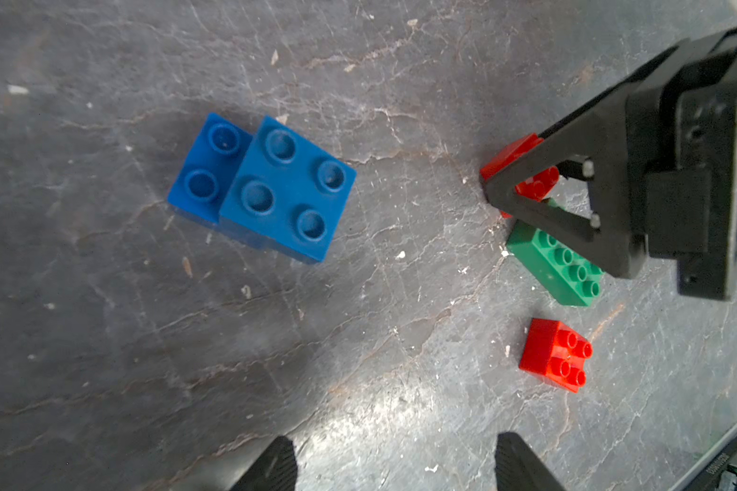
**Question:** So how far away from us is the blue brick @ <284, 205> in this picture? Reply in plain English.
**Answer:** The distance from the camera to the blue brick @ <284, 205> comes out to 0.095 metres.

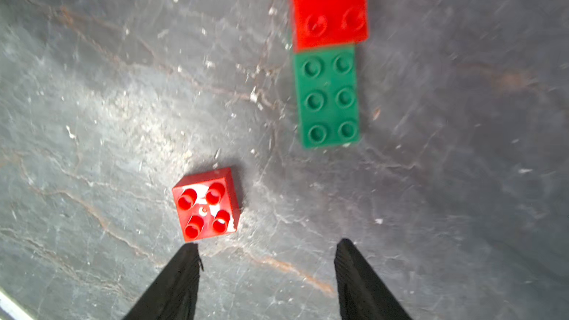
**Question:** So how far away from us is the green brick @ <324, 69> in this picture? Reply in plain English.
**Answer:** The distance from the camera to the green brick @ <324, 69> comes out to 0.127 metres.

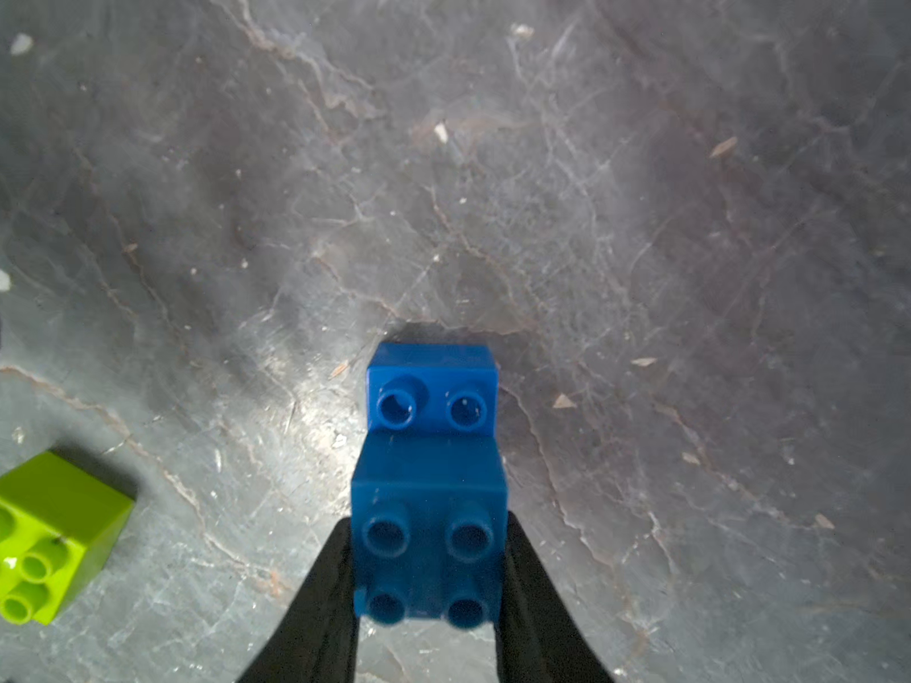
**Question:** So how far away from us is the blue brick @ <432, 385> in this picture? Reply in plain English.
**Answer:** The distance from the camera to the blue brick @ <432, 385> comes out to 0.094 metres.

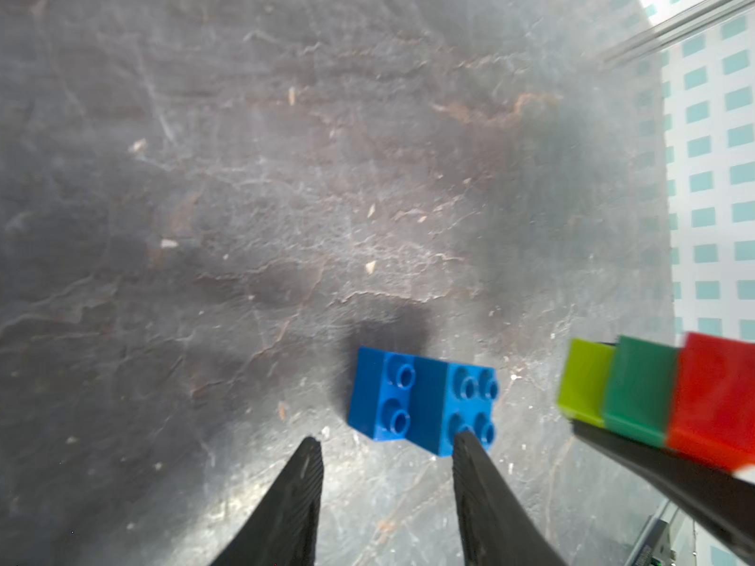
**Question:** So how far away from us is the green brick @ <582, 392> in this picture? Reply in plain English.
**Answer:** The distance from the camera to the green brick @ <582, 392> comes out to 0.138 metres.

